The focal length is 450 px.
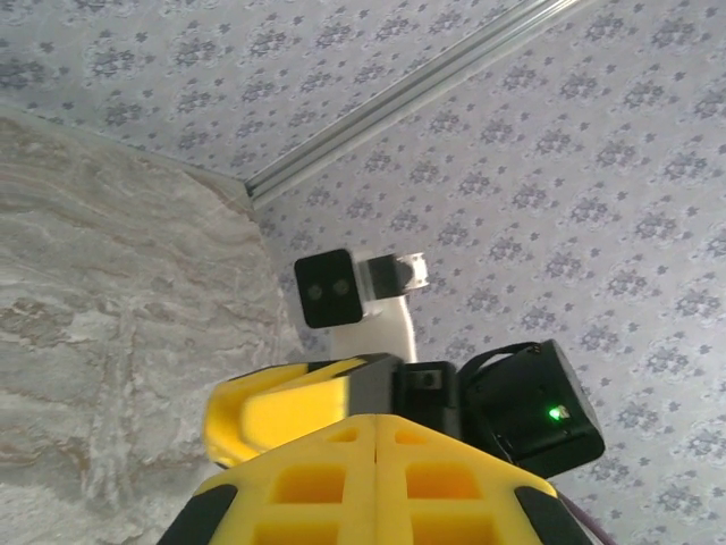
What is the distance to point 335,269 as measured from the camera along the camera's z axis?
23.7 cm

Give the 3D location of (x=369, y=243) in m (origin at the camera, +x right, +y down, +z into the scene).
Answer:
(0.001, -0.052, 0.784)

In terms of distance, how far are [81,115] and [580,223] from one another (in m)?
0.678

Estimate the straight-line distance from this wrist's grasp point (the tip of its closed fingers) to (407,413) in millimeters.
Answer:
126

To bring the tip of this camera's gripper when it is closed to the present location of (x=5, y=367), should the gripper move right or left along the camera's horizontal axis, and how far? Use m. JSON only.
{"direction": "left", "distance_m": 0.297}

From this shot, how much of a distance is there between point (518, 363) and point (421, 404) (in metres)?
0.080

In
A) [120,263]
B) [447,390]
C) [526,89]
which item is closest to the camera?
[447,390]

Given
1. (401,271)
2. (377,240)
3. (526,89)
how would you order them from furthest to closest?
(377,240), (526,89), (401,271)

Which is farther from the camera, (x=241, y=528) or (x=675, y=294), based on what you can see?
(x=675, y=294)

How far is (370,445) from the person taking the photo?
0.250 feet

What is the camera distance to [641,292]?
616 millimetres

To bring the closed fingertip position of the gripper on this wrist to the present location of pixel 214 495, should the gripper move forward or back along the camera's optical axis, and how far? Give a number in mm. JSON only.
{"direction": "back", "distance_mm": 31}

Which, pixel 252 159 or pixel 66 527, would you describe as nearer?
pixel 66 527

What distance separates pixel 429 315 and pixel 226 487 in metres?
0.686

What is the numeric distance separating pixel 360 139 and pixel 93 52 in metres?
0.425

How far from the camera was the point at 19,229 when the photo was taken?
41.5cm

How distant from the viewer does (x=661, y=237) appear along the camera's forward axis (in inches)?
23.90

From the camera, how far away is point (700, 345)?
0.587 meters

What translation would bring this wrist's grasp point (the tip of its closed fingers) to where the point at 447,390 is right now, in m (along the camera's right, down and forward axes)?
(0.036, 0.020, 0.119)

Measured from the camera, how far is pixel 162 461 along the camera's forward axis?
441mm

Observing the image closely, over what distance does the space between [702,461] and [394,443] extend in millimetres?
705

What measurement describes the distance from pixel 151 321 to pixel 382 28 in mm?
476

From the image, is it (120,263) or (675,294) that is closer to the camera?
(120,263)

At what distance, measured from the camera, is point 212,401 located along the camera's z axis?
17.1cm

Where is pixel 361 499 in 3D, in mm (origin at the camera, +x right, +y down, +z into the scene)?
(-1, 31, 61)

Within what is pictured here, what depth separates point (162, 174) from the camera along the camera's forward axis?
623mm

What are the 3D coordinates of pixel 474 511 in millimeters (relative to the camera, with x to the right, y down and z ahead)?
(14, 32, 58)
